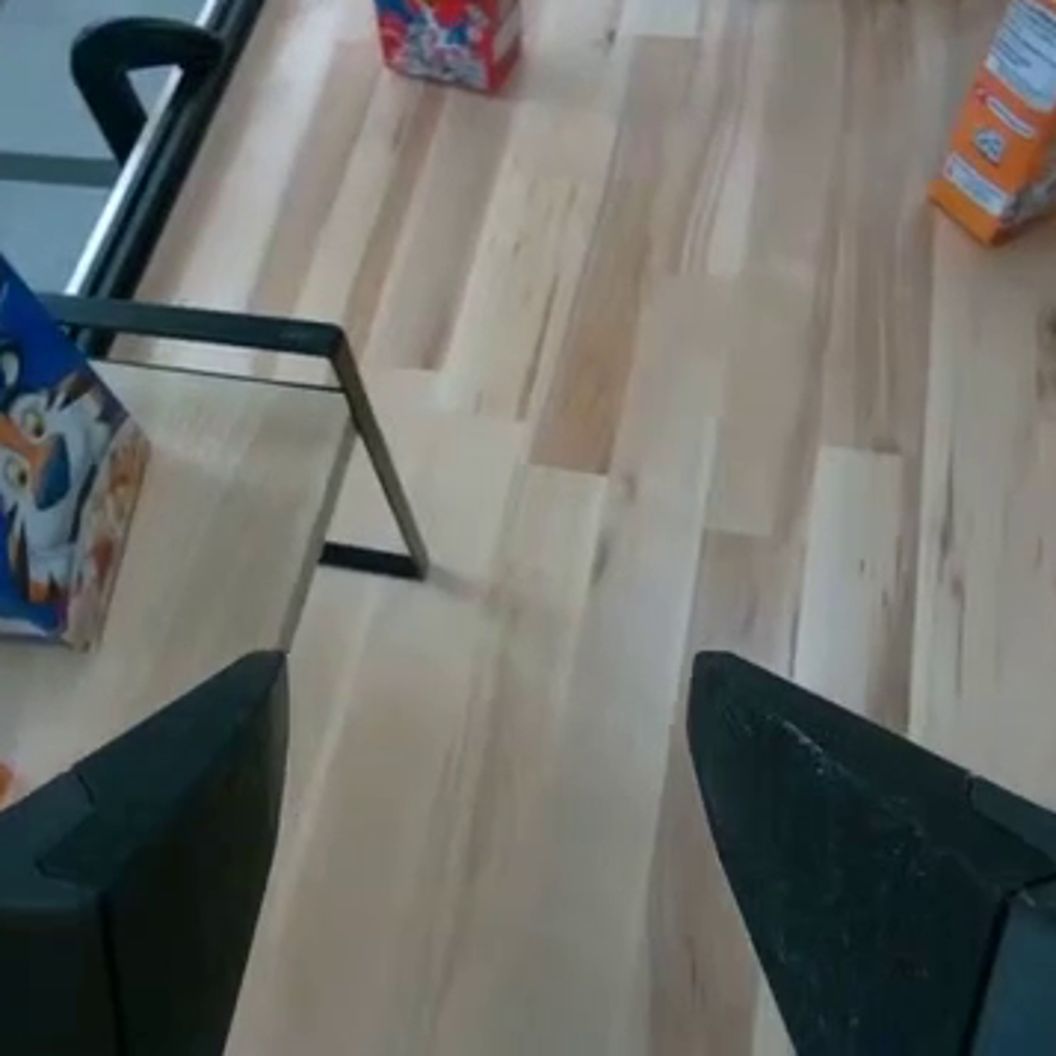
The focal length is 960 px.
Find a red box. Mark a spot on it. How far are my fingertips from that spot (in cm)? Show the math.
Where the fingertips would meet: at (502, 699), depth ≈ 11.0 cm
Red box: at (445, 60), depth ≈ 54.9 cm
Ahead = object depth - fingertip depth = 54.9 - 11.0 = 43.9 cm
Right of the fingertips ≈ 0.8 cm
Down from the fingertips ≈ -29.0 cm
Straight-line distance = sqrt(ahead^2 + right^2 + down^2) = sqrt(43.9^2 + 0.8^2 + (-29.0)^2) = 52.6 cm
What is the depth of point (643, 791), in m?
0.381
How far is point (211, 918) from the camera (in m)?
0.078
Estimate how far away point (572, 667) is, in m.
0.407
